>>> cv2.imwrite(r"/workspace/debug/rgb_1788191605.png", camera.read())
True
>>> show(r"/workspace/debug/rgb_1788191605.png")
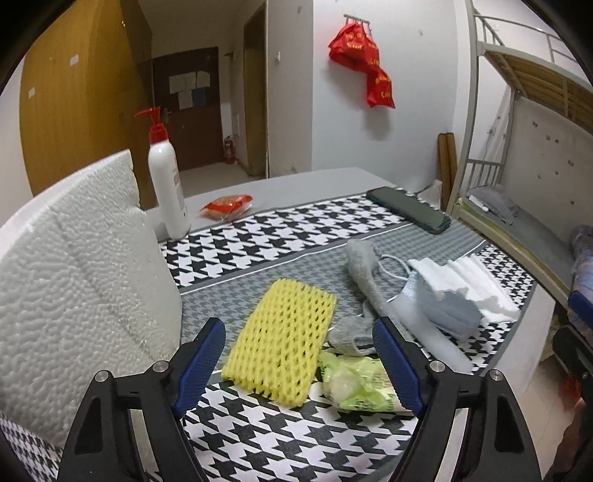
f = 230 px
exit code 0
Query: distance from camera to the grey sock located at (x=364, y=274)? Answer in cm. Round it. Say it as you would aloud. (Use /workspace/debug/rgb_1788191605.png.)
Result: Twenty-one centimetres.
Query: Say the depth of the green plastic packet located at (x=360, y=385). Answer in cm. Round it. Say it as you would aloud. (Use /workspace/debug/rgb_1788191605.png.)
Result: Thirteen centimetres.
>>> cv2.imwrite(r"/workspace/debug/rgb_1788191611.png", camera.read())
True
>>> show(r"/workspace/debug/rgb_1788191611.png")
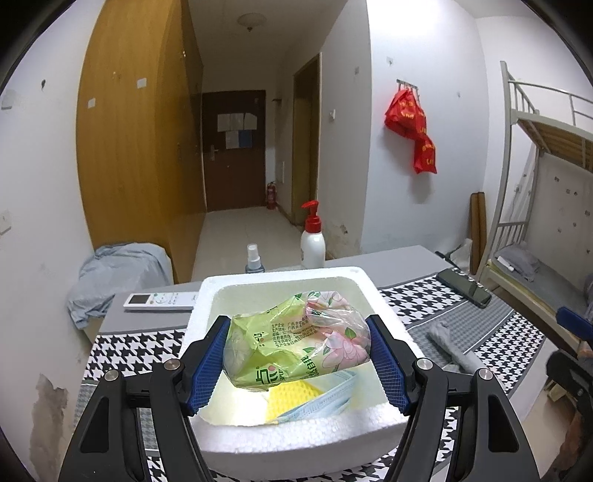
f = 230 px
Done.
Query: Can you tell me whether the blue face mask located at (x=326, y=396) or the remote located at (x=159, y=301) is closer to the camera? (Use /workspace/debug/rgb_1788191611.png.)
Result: The blue face mask.
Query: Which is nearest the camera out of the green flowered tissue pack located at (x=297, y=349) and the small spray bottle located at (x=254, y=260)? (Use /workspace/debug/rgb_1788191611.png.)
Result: The green flowered tissue pack.
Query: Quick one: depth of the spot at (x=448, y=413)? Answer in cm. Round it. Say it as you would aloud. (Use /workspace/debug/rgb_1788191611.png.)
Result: Twenty-one centimetres.
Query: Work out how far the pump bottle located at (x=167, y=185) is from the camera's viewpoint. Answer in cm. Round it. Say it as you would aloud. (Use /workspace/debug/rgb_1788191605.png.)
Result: Twenty-six centimetres.
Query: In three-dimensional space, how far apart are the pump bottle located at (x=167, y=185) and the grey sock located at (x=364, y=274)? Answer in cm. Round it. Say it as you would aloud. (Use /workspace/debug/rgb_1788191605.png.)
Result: Twenty-seven centimetres.
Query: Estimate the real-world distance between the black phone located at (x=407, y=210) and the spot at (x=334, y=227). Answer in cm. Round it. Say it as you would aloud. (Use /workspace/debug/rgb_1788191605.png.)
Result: Fifteen centimetres.
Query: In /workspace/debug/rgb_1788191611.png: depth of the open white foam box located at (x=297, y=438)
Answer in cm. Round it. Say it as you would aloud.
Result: Nine centimetres.
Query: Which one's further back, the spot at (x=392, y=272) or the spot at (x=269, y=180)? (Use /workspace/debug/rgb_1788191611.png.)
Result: The spot at (x=269, y=180).
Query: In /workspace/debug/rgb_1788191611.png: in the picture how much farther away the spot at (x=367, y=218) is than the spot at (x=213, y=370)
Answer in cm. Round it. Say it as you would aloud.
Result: One hundred forty centimetres.
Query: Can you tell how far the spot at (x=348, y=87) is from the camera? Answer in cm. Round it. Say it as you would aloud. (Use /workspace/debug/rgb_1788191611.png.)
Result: One hundred twenty-nine centimetres.
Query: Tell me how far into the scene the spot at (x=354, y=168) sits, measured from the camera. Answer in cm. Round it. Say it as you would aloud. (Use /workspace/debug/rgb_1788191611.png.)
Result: One hundred forty-eight centimetres.
